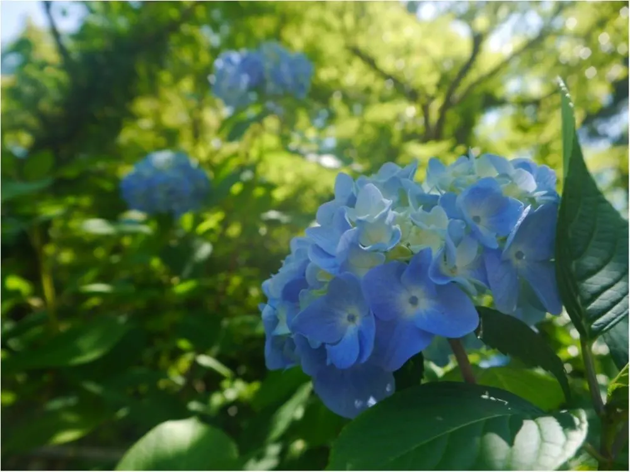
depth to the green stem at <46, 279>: 0.94 meters
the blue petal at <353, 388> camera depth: 0.43 meters
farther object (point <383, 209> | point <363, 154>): point <363, 154>
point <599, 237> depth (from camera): 0.45 meters
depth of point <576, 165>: 0.43 meters
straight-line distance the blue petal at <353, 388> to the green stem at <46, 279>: 0.59 meters
